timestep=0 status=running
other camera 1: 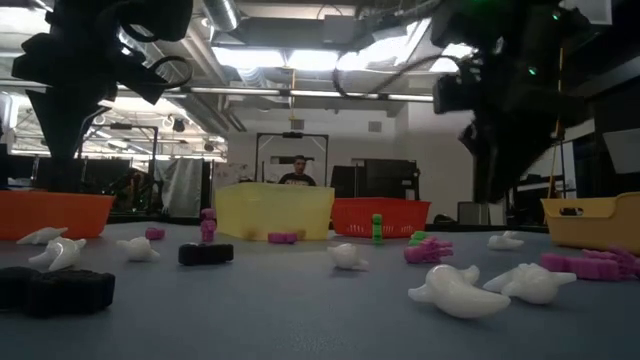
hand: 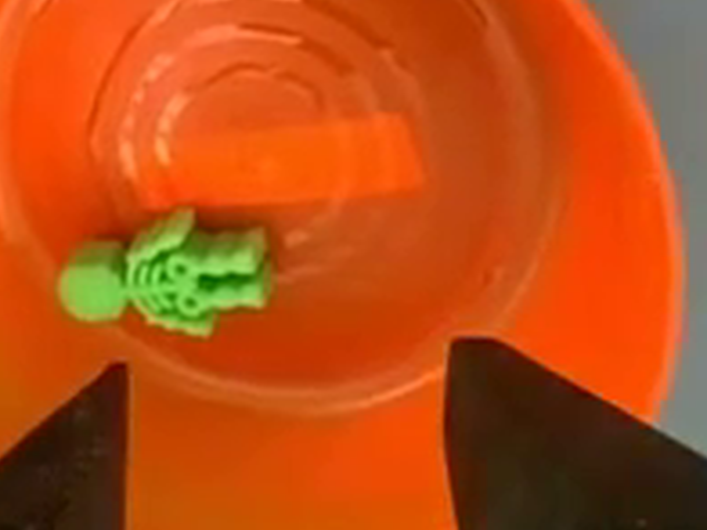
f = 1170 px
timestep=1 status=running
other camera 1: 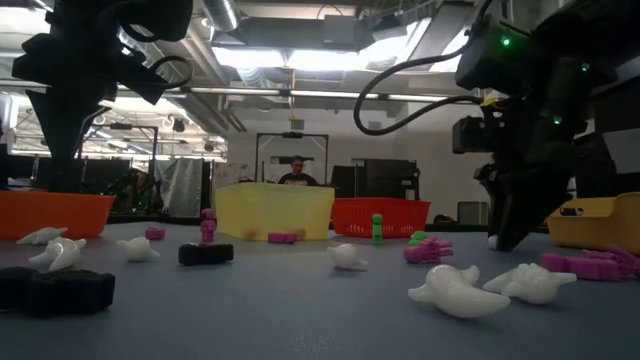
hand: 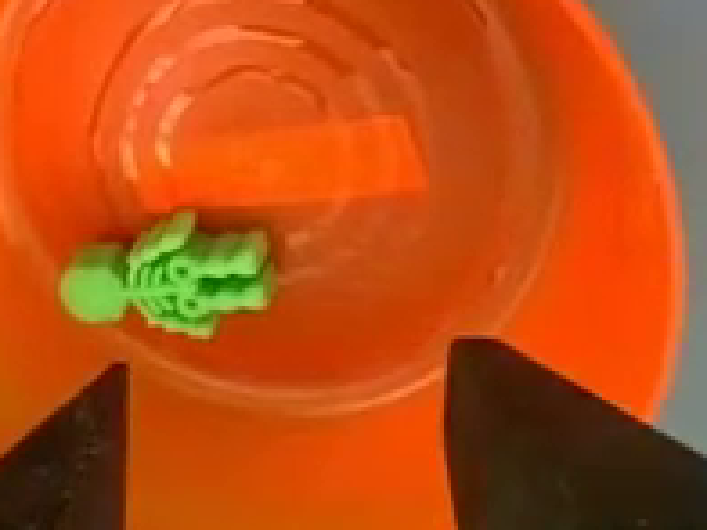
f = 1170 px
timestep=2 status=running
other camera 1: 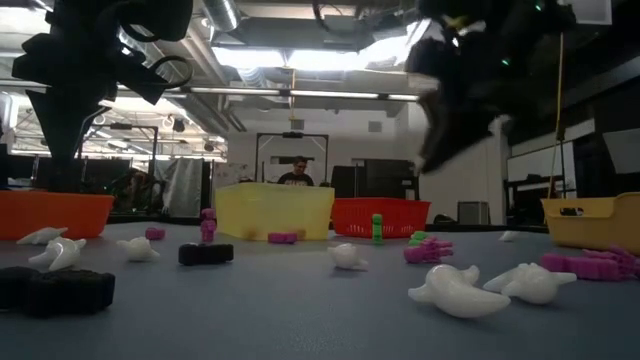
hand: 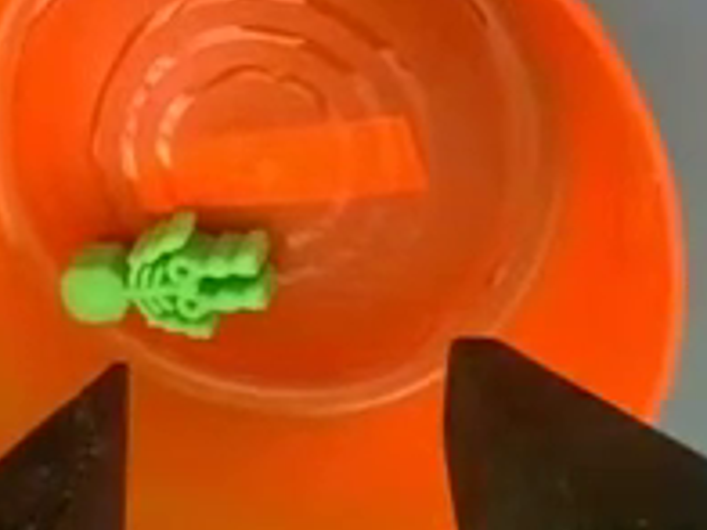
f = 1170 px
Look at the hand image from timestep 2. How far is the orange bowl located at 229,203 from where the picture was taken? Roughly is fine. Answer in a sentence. The distance from the camera to the orange bowl located at 229,203 comes out to 190 millimeters.
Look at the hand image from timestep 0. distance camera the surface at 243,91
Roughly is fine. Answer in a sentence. The surface at 243,91 has a depth from the camera of 182 millimeters.
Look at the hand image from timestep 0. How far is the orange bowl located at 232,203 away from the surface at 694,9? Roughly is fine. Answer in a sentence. A string stretched from the orange bowl located at 232,203 to the surface at 694,9 would measure 74 millimeters.
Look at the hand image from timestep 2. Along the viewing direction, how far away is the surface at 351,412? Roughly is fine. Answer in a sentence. Looking through the camera, the surface at 351,412 is about 201 millimeters away.
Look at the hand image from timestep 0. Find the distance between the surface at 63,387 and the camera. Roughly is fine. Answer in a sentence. From the lens, the surface at 63,387 is about 193 millimeters away.
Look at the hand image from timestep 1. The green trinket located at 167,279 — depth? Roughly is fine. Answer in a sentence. The range from the camera to the green trinket located at 167,279 is 184 millimeters.
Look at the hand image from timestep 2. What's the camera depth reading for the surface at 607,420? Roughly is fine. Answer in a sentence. Looking through the camera, the surface at 607,420 is about 91 millimeters away.
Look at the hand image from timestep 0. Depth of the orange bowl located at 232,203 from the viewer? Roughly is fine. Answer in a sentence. The camera is separated from the orange bowl located at 232,203 by 190 millimeters.
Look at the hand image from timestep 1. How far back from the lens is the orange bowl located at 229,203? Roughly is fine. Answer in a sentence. Seen from the camera, the orange bowl located at 229,203 lies at a depth of 190 millimeters.
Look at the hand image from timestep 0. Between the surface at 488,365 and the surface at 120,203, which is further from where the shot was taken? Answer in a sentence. Seen from the camera, of the surface at 120,203 and the surface at 488,365 the further one is the surface at 120,203.
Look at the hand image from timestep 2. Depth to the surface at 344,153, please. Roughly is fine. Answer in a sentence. Relative to the camera, the surface at 344,153 sits at a depth of 183 millimeters.
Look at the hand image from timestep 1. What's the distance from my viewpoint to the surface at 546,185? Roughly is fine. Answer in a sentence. The camera is separated from the surface at 546,185 by 180 millimeters.
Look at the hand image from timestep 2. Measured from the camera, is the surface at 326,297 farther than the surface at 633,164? Yep.
